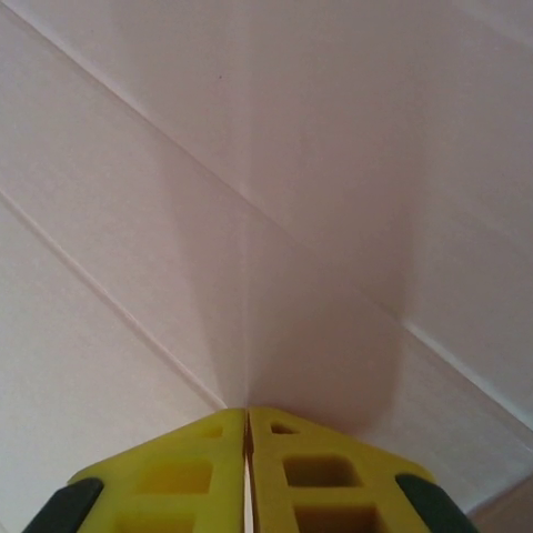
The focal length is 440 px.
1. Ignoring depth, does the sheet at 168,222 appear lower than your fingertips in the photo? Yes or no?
No.
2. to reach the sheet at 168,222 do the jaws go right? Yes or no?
No.
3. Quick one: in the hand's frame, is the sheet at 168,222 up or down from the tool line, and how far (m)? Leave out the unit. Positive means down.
-0.039
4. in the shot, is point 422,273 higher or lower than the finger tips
Higher.
